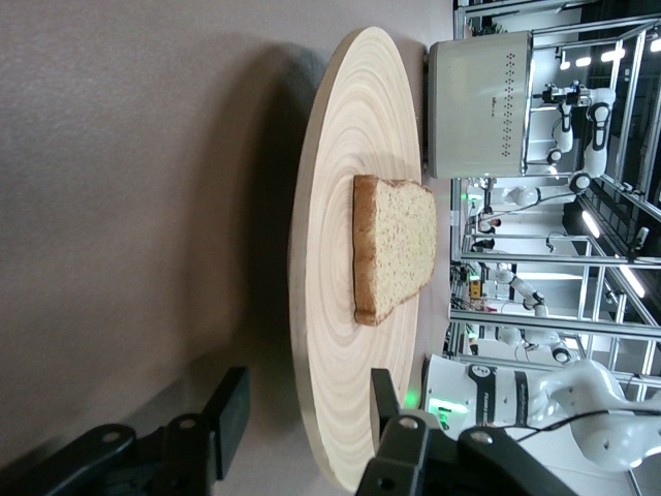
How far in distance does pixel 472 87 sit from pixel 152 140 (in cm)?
67.9

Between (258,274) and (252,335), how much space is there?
3.1 centimetres

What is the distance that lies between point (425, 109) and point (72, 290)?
0.754 meters

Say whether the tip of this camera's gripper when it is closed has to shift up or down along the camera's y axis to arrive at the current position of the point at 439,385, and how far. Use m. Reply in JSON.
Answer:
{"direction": "down", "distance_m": 0.225}

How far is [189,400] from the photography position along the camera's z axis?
160 millimetres

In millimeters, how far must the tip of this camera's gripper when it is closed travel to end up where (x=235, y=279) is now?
65

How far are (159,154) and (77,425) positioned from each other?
9.0cm

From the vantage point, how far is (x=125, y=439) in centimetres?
10.6

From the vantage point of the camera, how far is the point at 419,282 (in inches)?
15.33

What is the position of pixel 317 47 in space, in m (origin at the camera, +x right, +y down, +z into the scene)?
(-0.011, -0.139, 0.269)

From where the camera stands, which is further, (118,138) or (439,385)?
(439,385)

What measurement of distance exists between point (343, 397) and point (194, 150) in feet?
0.605

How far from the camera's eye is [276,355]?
0.745 ft

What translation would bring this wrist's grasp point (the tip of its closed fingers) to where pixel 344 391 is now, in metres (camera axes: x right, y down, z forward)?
(0.018, 0.032, 0.107)

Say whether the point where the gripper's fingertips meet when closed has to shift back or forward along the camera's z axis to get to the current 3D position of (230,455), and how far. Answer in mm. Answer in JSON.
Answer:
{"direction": "back", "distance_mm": 31}

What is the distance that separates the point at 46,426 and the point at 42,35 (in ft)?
0.338

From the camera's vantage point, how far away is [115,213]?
0.409ft

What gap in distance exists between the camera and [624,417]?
0.725 meters

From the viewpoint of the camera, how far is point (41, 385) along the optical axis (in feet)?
0.345

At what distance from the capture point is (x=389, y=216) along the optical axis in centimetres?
32.4

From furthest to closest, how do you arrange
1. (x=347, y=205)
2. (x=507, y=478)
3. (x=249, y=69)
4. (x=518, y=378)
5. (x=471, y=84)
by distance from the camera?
1. (x=518, y=378)
2. (x=471, y=84)
3. (x=347, y=205)
4. (x=249, y=69)
5. (x=507, y=478)

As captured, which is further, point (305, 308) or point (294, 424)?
point (294, 424)

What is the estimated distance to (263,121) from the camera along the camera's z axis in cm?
20.6

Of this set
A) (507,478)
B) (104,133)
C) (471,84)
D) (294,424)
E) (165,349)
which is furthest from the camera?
(471,84)

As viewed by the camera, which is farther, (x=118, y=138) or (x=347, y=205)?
(x=347, y=205)

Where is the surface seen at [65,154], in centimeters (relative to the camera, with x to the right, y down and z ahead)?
(-7.4, -2.7, 10.9)

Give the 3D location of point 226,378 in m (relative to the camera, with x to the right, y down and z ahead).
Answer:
(-0.039, 0.046, 0.147)
